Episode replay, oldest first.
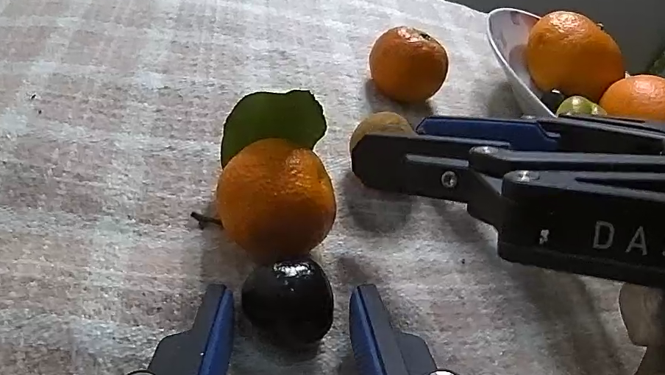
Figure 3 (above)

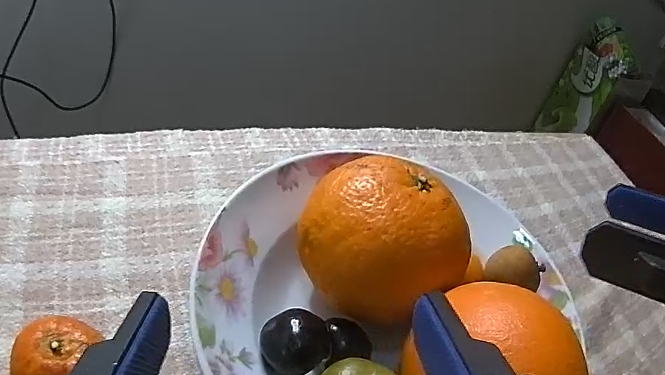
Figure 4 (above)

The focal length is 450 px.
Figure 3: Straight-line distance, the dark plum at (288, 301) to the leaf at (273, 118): 5.5 centimeters.
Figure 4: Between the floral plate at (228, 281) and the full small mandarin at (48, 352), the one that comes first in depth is the full small mandarin.
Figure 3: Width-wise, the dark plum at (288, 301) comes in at 2.5 centimeters.
